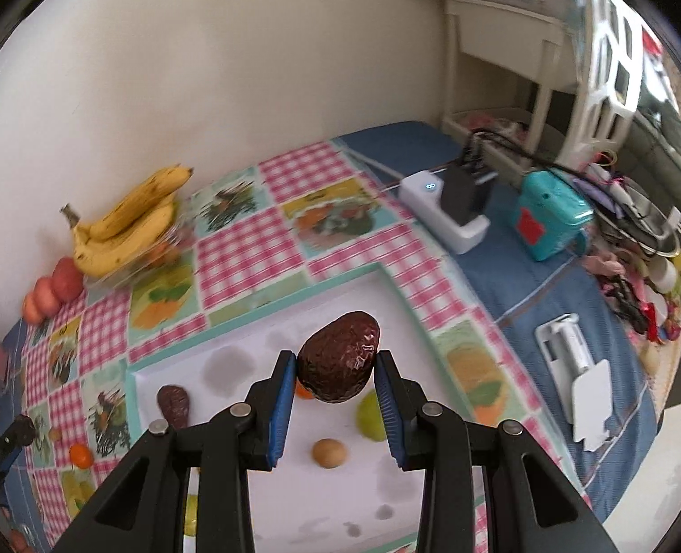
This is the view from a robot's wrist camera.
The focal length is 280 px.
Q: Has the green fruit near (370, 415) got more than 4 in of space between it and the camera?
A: yes
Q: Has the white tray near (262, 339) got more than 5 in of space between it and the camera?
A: yes
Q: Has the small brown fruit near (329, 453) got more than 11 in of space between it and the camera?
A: no
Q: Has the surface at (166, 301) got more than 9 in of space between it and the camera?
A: yes
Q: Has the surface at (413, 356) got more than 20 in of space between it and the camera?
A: no
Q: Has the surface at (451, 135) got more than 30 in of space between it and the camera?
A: no
